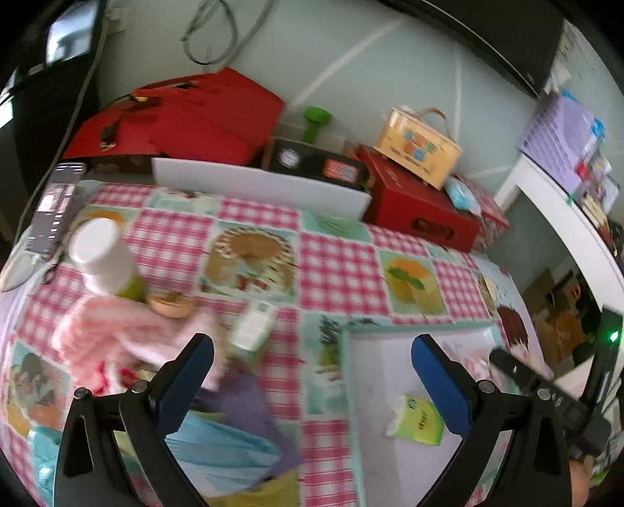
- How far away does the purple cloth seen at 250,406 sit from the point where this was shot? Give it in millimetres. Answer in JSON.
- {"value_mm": 173}
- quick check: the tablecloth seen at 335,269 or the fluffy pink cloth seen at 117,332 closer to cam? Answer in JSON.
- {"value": "fluffy pink cloth"}
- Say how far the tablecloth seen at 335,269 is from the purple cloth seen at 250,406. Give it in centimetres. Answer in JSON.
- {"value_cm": 19.9}
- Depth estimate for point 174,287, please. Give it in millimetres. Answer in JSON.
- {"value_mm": 235}
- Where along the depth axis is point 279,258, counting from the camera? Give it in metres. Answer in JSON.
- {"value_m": 0.299}
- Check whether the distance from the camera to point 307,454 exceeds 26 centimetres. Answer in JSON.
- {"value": false}
